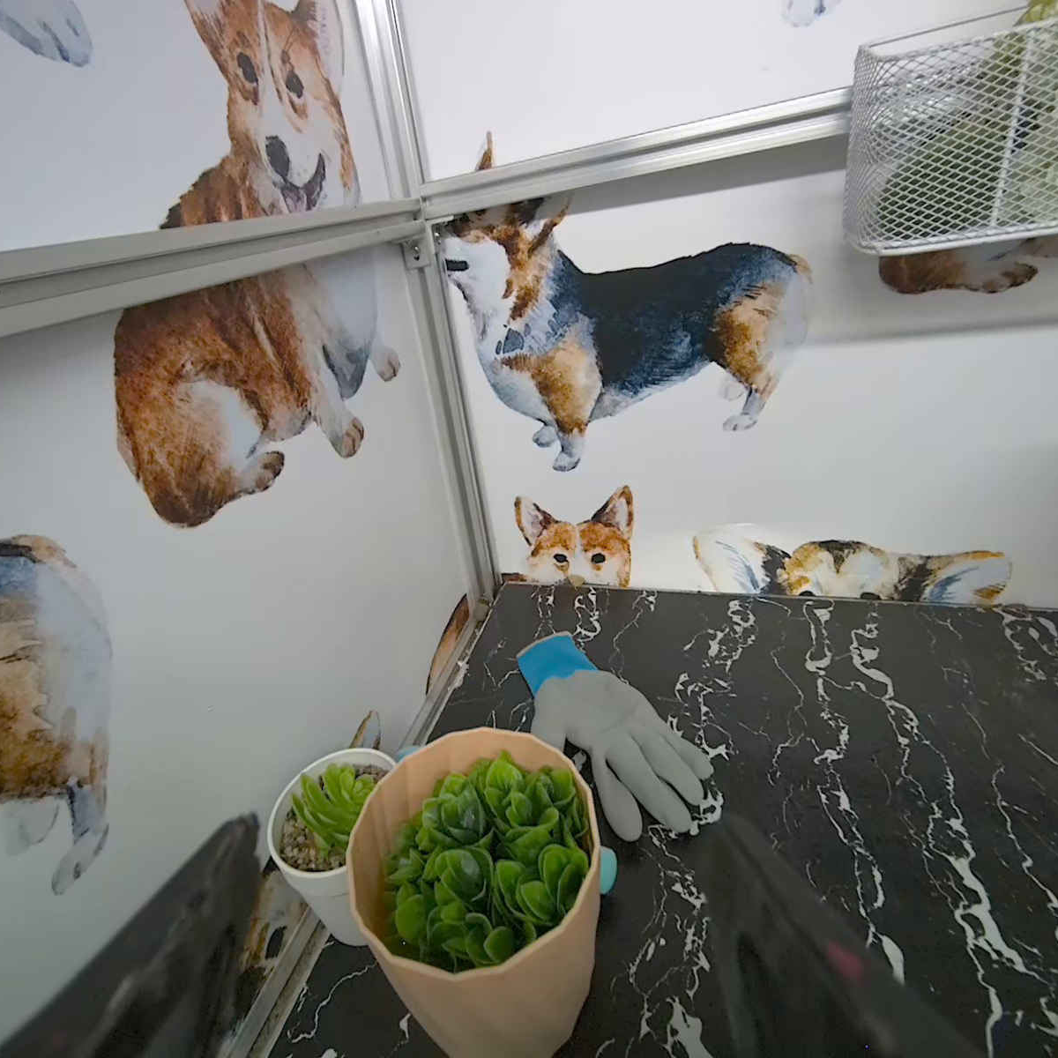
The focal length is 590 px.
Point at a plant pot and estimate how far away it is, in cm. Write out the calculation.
Position in the image: (507, 1008)
Edge pixels: (350, 893), (599, 893)
Apparent span = 599 - 350 = 249 px
Actual span: about 12.4 cm
Distance from the camera = focal length * actual span / apparent span = 590 * 12.4 / 249 = 29.4 cm
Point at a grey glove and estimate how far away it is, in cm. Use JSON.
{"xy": [648, 765], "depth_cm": 44.8}
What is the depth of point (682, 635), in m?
0.600
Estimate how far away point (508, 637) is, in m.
0.649
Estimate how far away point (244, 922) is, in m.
0.085
